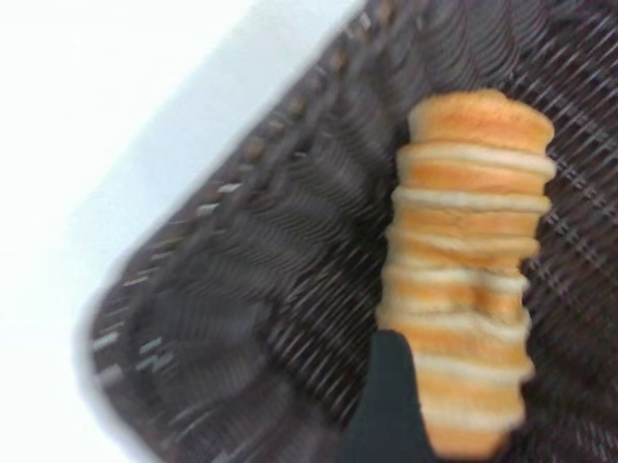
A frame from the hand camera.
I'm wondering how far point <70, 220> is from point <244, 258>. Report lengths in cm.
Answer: 9.5cm.
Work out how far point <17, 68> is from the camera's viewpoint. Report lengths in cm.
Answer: 32.1cm.
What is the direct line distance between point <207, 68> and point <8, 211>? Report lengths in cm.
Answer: 12.8cm.
